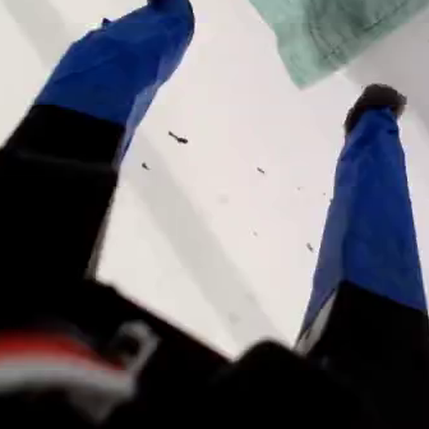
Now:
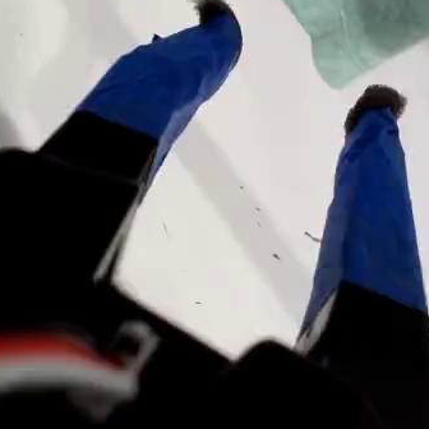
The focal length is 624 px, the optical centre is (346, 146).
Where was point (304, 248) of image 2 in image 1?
[174, 153]
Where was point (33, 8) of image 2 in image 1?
out of view
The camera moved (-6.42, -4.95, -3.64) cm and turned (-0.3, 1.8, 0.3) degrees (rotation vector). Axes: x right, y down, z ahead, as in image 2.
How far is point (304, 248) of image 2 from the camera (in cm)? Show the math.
Match in image 1: (174, 153)
Lens distortion: small
Corrected for the turn = (174, 153) rotated by (0.3, -1.8, -0.3) degrees = (153, 151)
Shift in x = 153 − 304 = -151 px
Pixels from centre = 153 − 346 = -193 px
Depth = (focal length × move right − pixels from centre × move ahead) / shift = (624 × (-6.42) − (-193) × (-3.64)) / (-151) = (-4006.08 − 702.52) / (-151) = -4708.6 / (-151) = 31.2 cm
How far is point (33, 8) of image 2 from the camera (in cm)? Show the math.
Match in image 1: out of view, so can't triangulate
Depth ≈ 34.4 cm
